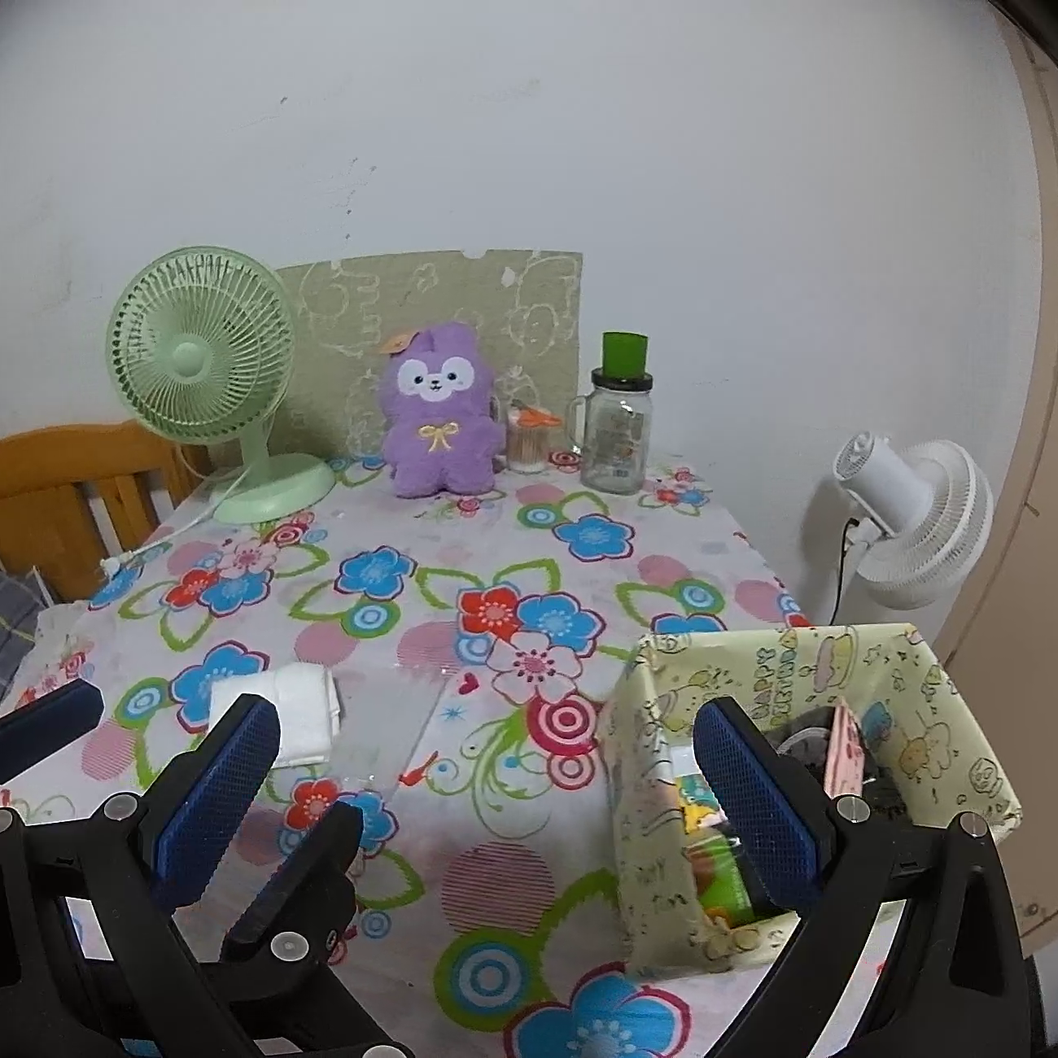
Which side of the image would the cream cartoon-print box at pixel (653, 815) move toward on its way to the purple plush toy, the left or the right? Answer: Left.
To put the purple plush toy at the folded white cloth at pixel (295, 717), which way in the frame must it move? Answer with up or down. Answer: Down.
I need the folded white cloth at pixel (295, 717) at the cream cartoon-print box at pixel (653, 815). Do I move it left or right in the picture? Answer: Right.
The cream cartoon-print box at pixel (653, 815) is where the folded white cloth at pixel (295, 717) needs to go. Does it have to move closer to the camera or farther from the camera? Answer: Closer.
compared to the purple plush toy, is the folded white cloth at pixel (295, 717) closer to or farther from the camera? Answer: Closer.
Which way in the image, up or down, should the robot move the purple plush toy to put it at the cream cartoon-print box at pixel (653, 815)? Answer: Down.
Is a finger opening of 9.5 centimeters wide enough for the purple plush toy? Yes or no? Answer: No.
